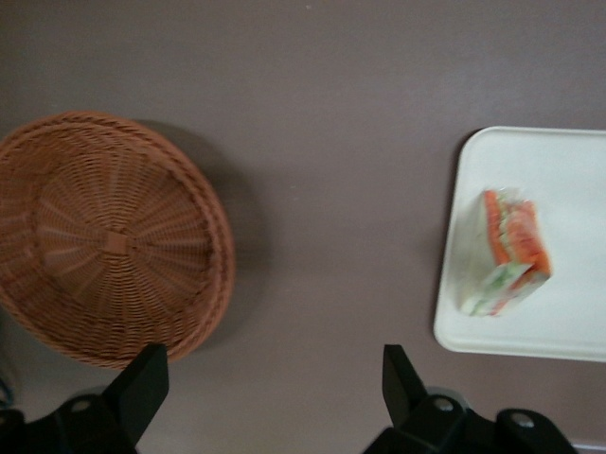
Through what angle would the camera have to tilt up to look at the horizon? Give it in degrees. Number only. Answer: 75
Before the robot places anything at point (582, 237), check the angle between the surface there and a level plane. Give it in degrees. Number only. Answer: 0
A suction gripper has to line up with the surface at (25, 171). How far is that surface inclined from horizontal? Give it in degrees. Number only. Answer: 60
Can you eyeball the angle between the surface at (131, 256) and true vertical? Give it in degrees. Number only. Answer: 89
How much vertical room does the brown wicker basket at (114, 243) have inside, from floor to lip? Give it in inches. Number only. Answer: 1.8
